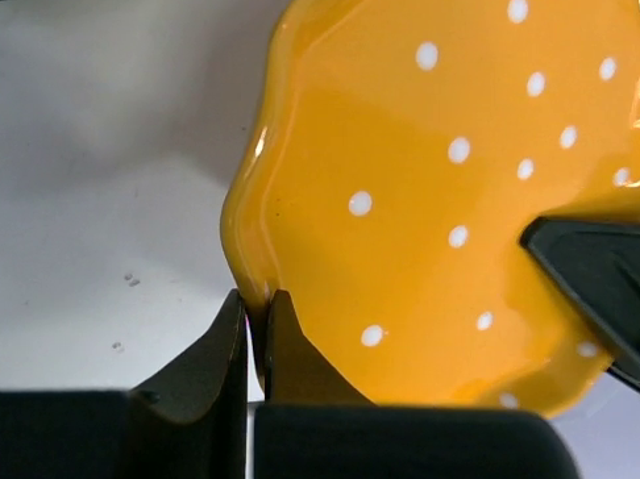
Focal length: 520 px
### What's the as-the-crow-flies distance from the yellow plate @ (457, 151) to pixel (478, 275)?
Close to 1.8 in.

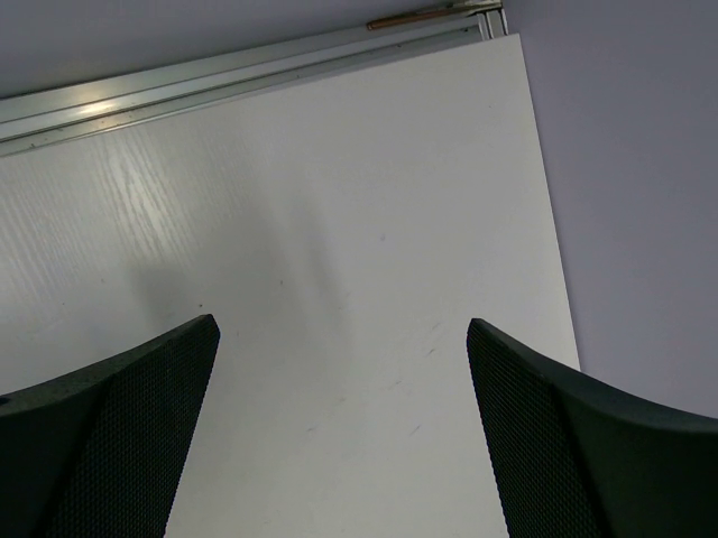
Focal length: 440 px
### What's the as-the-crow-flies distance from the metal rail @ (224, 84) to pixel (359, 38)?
Close to 5.8 in.

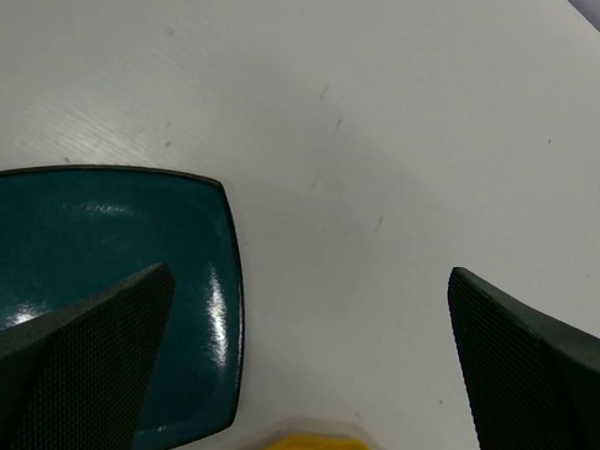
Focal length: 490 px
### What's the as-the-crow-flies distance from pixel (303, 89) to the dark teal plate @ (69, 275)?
Close to 8.4 in.

